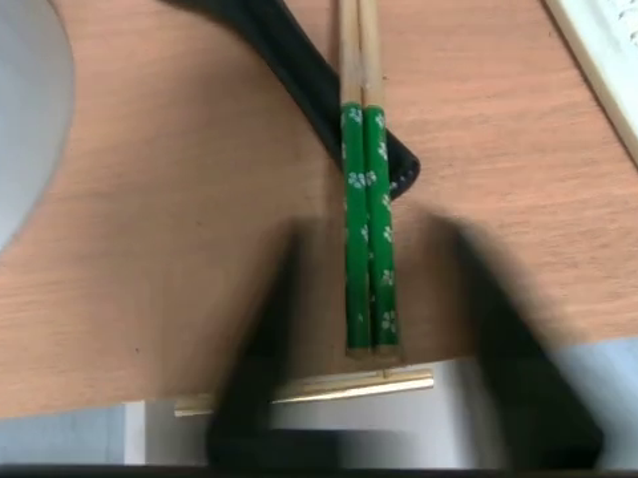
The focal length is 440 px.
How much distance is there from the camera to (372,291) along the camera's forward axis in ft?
0.380

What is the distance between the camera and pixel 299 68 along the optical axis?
15.0 centimetres

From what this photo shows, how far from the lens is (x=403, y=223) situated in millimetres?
142

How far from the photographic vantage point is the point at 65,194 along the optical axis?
0.154 metres

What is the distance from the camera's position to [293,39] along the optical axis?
153mm

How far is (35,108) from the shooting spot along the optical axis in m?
0.142

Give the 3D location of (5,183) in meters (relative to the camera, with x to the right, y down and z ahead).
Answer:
(-0.094, -0.017, 0.136)

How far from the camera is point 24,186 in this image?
0.142 m

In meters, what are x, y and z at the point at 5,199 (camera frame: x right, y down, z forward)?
(-0.096, -0.012, 0.138)

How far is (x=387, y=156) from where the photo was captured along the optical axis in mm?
139

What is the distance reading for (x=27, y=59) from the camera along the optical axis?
0.458ft

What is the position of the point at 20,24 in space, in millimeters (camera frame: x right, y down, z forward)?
(-92, -66, 139)
